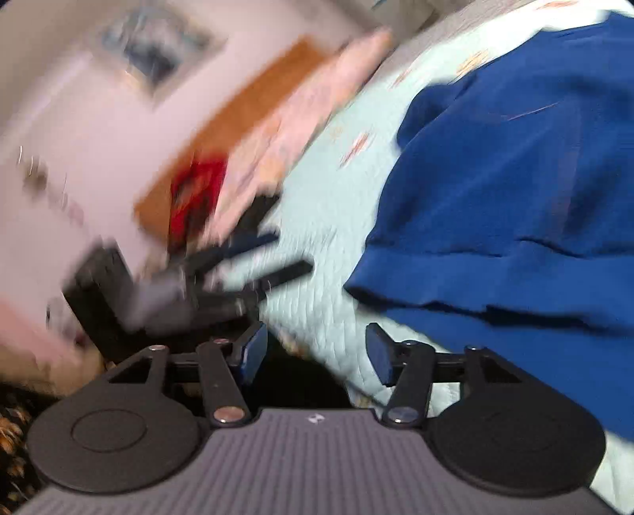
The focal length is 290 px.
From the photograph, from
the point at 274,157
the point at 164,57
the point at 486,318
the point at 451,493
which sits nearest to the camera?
the point at 451,493

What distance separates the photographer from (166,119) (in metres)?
1.755

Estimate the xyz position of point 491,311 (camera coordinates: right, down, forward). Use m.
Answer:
(0.127, 0.039, 0.189)

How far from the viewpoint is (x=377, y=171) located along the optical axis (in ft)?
1.708

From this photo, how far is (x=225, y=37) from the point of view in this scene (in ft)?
5.949

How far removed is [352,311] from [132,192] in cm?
198.4

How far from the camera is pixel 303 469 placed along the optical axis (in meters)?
0.042

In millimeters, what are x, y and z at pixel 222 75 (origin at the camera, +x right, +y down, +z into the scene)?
(-708, -1375, 1863)

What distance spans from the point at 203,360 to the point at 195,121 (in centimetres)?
219.2

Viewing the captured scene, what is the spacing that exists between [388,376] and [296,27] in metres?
2.854

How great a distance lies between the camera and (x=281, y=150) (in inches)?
46.28

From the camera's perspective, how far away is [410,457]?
44 millimetres

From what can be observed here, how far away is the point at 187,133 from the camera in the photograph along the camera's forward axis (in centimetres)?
182.8

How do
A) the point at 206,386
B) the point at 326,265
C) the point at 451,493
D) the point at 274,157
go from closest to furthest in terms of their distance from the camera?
the point at 451,493, the point at 206,386, the point at 326,265, the point at 274,157

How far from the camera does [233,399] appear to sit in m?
0.062

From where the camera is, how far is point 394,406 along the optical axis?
6.0 cm

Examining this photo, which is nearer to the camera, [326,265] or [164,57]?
[326,265]

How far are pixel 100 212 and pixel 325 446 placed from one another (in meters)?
2.219

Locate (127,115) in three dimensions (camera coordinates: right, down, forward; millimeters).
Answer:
(-1346, -1020, 1627)

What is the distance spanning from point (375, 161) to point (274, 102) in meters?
1.562

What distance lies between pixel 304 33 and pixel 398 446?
9.406ft

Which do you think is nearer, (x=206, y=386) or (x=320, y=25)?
(x=206, y=386)

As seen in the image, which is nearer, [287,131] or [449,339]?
[449,339]
